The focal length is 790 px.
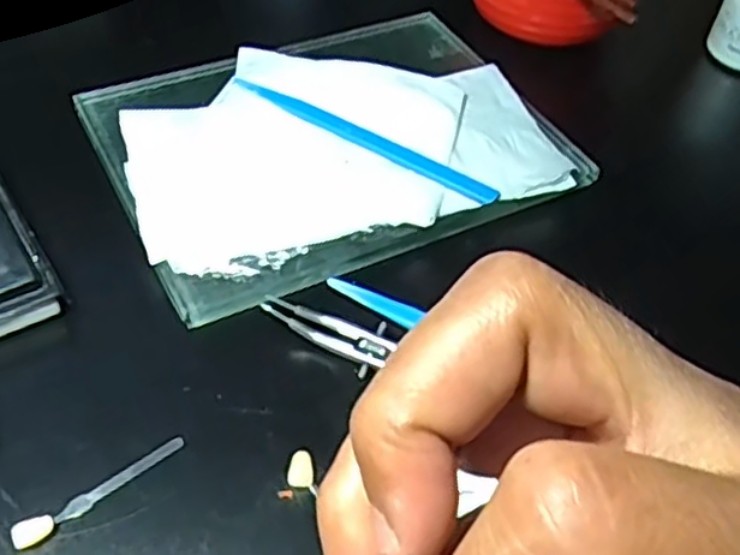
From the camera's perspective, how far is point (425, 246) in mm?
337

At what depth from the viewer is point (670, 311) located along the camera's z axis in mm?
601

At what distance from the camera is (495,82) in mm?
390

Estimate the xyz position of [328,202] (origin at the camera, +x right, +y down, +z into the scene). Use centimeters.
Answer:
(-1.7, -3.1, 33.0)

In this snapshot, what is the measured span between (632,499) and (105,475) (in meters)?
0.198

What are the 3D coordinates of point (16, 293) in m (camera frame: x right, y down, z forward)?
(-0.126, 0.006, 0.283)

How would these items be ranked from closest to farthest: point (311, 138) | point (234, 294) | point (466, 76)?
point (234, 294), point (311, 138), point (466, 76)

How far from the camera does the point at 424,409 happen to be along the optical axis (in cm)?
12.5

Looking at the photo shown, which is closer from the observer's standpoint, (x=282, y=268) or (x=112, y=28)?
(x=282, y=268)

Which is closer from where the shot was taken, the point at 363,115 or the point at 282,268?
the point at 282,268

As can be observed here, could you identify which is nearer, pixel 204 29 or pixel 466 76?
pixel 466 76

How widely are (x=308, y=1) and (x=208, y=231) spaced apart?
0.336 m

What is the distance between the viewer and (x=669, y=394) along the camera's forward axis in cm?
13.0

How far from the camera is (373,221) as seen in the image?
32.5cm

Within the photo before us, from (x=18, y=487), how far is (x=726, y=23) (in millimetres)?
407

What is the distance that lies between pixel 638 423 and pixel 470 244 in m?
0.225

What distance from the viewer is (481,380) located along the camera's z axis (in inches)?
4.99

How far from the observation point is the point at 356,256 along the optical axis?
32.5 centimetres

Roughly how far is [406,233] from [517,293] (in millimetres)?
202

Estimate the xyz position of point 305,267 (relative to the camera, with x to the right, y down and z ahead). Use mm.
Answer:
(-26, -4, 316)

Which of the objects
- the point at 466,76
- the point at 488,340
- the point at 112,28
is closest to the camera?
the point at 488,340

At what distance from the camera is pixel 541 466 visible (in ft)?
0.349

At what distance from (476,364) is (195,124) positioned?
0.868ft
